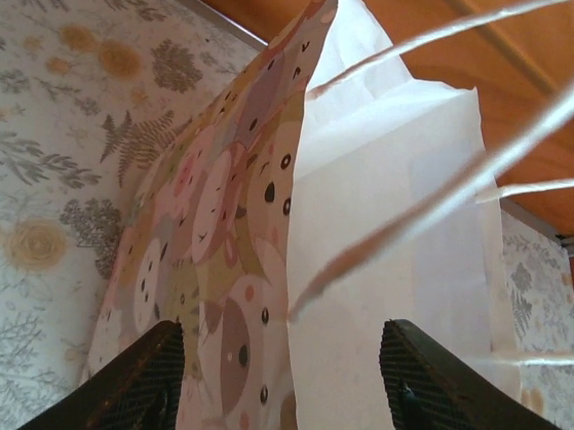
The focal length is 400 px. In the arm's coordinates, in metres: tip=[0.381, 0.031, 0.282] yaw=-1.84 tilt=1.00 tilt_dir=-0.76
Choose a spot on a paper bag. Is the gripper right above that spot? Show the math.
Paper bag: pixel (386, 135)
Spot straight below the gripper: (75, 352)
Gap right in the picture ≈ 0.120 m
Gap up in the picture ≈ 0.123 m
Picture right, in the arm's axes = (cos(yaw), sin(yaw)) = (cos(-1.84), sin(-1.84)) = (-0.266, -0.964)
Picture up, in the arm's axes = (-sin(yaw), cos(yaw)) = (0.964, -0.266)
Move = gap right * picture right + gap up * picture up = 0.120 * (-0.266, -0.964) + 0.123 * (0.964, -0.266) = (0.087, -0.148) m
Target = tip + move = (0.381, 0.031) + (0.087, -0.148) = (0.468, -0.117) m
Distance to move = sqrt(0.087^2 + (-0.148)^2) = 0.172 m
Lined up (within 0.02 m)? 0.172 >= 0.02, so no
